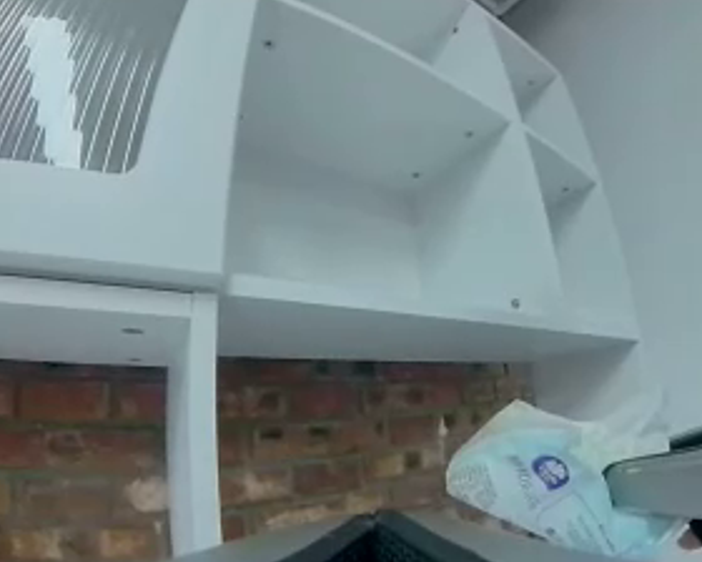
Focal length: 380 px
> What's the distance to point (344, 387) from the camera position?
about 60.1 centimeters
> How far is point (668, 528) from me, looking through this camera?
about 12.6 centimeters
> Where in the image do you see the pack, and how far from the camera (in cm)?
(545, 470), 15.2 centimeters
